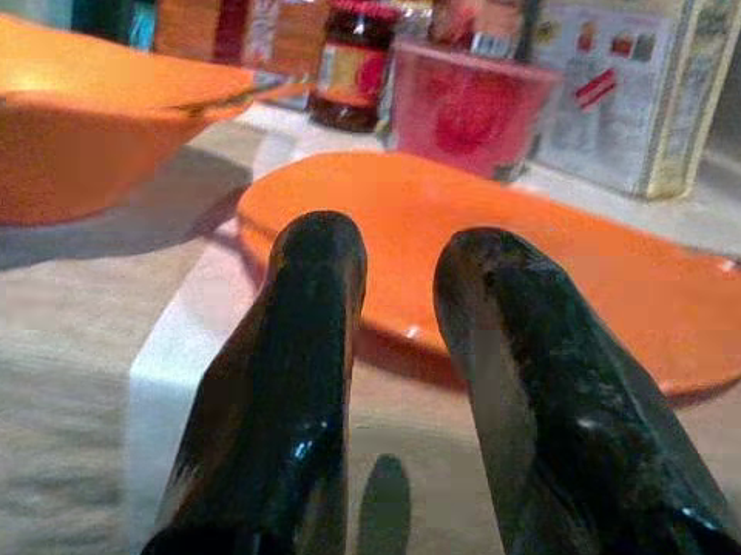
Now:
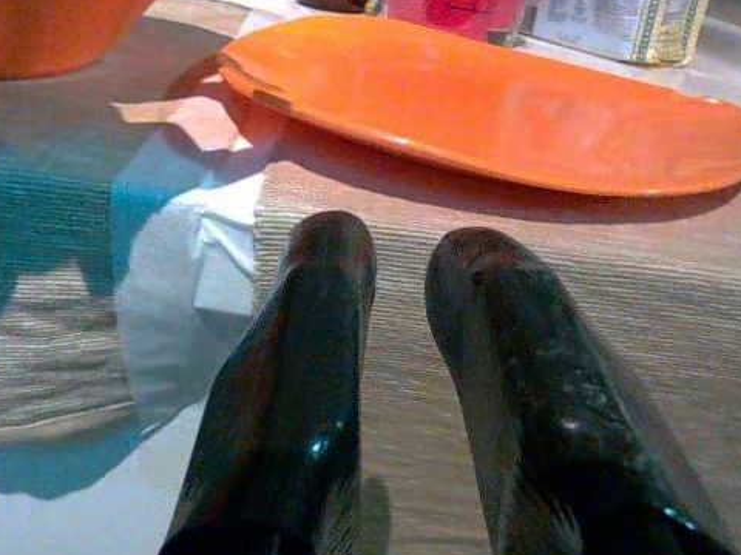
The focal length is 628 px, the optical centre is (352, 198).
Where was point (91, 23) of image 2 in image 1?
[120, 180]
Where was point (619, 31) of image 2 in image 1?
[622, 165]
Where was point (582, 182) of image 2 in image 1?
hidden
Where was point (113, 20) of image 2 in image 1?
[140, 176]
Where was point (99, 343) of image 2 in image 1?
[103, 516]
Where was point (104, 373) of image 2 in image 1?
[103, 547]
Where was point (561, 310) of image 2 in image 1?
on the gripper
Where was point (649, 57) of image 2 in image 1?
[650, 191]
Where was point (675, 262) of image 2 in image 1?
hidden
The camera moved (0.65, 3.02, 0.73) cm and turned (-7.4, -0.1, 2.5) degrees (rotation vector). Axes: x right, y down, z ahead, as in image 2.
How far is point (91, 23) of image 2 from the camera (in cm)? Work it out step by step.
Same point in image 1: (120, 180)
Lens distortion: small
With the camera's turn undone = (120, 180) rotated by (7.4, 0.1, -2.5) degrees = (116, 108)
Shift in y = 108 - 23 = 85 px
Pixels from centre = 108 - 198 = -90 px
Depth = (focal length * move down - pixels from centre * move ahead) / shift = (628 * 3.02 - (-90) * 0.73) / 85 = (1896.56 - (-65.7)) / 85 = 1962.26 / 85 = 23.1 cm
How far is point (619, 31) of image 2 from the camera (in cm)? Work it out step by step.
Same point in image 1: (622, 165)
Lens distortion: small
With the camera's turn undone = (622, 165) rotated by (7.4, 0.1, -2.5) degrees = (624, 71)
Shift in y = 71 - 31 = 40 px
Pixels from centre = 71 - 198 = -127 px
Depth = (focal length * move down - pixels from centre * move ahead) / shift = (628 * 3.02 - (-127) * 0.73) / 40 = (1896.56 - (-92.71)) / 40 = 1989.27 / 40 = 49.7 cm
